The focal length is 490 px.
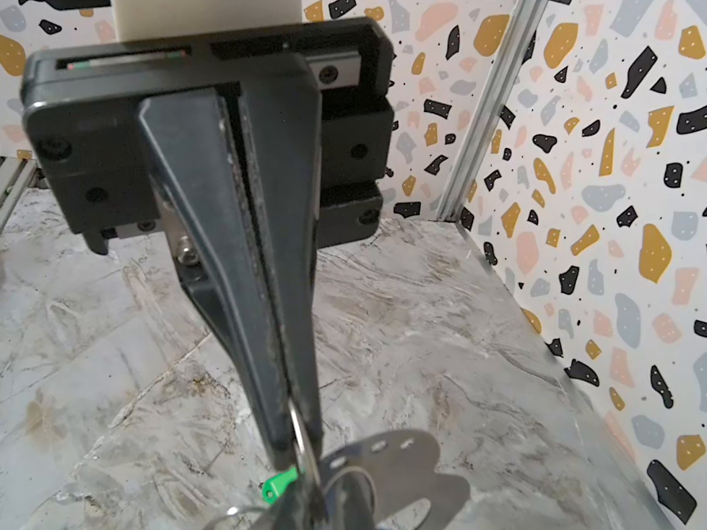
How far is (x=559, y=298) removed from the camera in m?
0.724

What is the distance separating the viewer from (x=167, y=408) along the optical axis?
47.6 centimetres

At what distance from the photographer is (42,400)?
443 mm

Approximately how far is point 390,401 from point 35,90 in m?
0.498

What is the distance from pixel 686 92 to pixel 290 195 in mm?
613

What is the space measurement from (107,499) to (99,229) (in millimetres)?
338

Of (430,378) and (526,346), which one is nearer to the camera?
(430,378)

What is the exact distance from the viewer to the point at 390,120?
0.152 metres

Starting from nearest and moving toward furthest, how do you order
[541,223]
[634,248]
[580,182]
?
[634,248] < [580,182] < [541,223]

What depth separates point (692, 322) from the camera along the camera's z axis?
554mm

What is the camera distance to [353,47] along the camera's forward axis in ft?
0.460

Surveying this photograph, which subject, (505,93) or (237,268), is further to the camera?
(505,93)

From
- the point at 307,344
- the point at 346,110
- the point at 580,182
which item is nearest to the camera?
the point at 307,344

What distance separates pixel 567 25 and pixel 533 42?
0.219 ft

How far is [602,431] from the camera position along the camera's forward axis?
62.3 centimetres

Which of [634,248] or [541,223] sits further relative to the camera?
[541,223]

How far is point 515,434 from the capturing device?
57.6 centimetres

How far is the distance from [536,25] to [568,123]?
177 millimetres

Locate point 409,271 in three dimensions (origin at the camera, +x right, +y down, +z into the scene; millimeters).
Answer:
(82, 6, 762)

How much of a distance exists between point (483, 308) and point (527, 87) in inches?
13.49

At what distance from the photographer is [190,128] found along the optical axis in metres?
0.109

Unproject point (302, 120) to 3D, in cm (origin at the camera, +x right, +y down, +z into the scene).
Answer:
(-1.3, -3.3, 11.5)

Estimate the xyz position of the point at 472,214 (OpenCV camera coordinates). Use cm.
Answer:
(21.7, -9.2, 91.5)
